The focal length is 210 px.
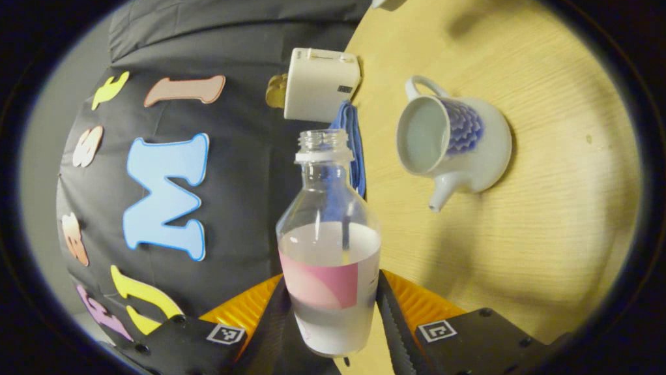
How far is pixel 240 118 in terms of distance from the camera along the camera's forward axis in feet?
1.81

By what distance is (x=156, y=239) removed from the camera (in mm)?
422

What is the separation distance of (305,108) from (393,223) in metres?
0.38

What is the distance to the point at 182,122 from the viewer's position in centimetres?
49.9

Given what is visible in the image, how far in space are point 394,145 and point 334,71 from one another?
0.25 metres

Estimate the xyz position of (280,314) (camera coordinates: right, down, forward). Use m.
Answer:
(-0.030, 0.085, 0.099)

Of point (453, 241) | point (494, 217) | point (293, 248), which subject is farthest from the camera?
point (453, 241)

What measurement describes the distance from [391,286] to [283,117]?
597mm

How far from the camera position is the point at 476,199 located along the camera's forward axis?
158mm

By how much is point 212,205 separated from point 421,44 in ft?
1.98

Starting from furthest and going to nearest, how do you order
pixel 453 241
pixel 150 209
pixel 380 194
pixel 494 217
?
1. pixel 150 209
2. pixel 380 194
3. pixel 453 241
4. pixel 494 217

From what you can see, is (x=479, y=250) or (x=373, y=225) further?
(x=479, y=250)

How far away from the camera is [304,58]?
37.8 cm

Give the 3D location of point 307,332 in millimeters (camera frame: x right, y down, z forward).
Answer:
(-18, 119, 116)

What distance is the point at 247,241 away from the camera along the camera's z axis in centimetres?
50.1

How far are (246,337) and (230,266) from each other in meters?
0.51

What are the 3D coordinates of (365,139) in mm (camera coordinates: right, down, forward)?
(69, -113, 422)

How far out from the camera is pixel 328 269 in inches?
3.83

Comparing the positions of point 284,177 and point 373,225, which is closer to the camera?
point 373,225

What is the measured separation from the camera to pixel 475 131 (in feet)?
0.36

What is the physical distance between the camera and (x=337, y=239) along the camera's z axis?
0.10 m

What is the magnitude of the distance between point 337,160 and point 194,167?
543mm

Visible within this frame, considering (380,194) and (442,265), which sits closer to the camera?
(442,265)
